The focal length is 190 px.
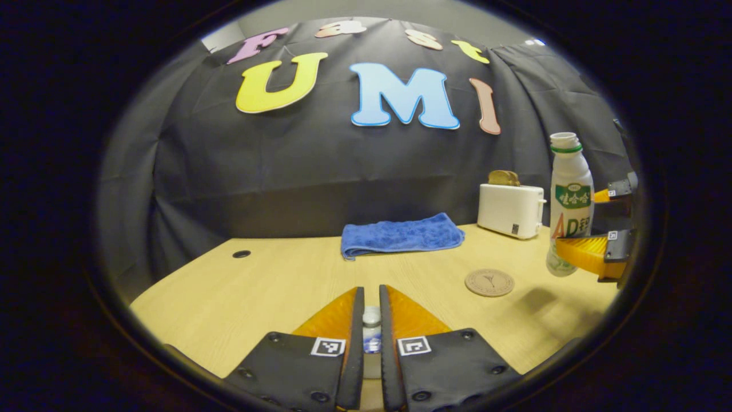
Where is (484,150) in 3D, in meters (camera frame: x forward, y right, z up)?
(0.579, 0.470, 0.265)

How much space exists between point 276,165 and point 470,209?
0.72 m

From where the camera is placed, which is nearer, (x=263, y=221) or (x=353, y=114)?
(x=353, y=114)

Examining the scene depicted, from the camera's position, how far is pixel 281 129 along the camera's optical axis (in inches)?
19.22

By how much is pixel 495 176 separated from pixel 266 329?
728 mm

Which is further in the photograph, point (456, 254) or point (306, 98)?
point (306, 98)

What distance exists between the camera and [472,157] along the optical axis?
579 millimetres

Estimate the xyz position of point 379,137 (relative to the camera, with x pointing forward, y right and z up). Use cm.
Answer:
(53.3, 4.1, 25.5)

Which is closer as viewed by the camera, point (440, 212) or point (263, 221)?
point (263, 221)

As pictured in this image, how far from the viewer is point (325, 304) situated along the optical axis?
246mm

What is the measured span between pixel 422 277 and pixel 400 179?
0.36m

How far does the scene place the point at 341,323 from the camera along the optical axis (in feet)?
0.28

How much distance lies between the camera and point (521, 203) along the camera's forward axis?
381 mm

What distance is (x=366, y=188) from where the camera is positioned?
0.57 meters

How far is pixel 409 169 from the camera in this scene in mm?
565

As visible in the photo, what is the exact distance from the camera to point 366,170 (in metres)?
0.55

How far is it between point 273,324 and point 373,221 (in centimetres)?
47.4

